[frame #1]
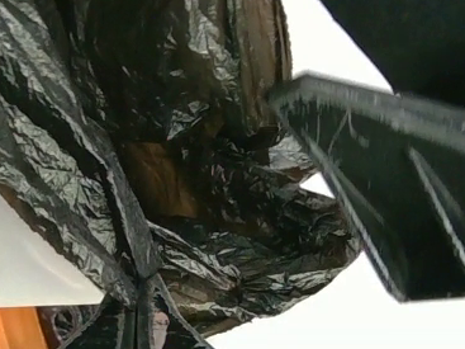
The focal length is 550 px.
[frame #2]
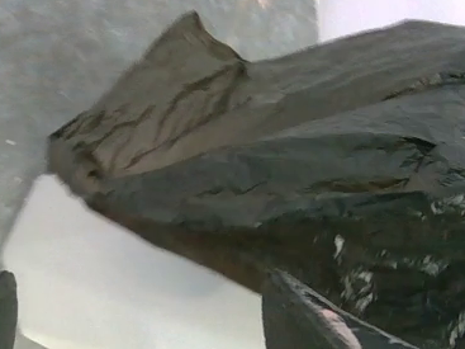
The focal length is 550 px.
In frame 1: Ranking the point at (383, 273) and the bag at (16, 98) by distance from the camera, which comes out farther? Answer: the point at (383, 273)
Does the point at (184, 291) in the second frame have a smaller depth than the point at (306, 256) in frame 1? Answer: no
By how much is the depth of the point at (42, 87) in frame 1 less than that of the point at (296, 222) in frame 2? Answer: 68 mm
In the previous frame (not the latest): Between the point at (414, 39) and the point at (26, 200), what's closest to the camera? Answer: the point at (26, 200)
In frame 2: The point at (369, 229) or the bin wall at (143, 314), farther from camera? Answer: the bin wall at (143, 314)
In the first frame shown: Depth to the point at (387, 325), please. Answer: 737 mm
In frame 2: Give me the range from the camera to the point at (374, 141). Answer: 194 mm
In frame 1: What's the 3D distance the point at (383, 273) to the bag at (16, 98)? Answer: 120 mm
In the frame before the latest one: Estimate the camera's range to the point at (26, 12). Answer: 110 mm
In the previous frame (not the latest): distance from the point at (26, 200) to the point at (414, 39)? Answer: 146 mm
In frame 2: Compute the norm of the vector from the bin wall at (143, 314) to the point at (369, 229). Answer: 141 mm
